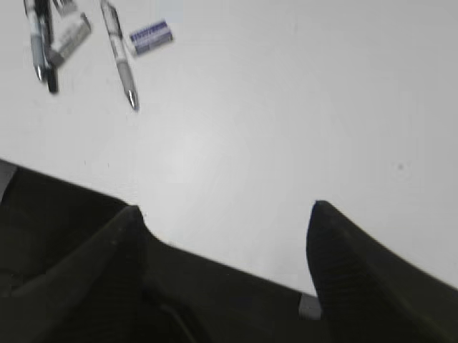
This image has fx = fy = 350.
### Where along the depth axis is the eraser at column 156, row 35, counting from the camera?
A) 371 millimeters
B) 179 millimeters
A

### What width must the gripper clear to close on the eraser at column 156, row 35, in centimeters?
2.3 centimeters.

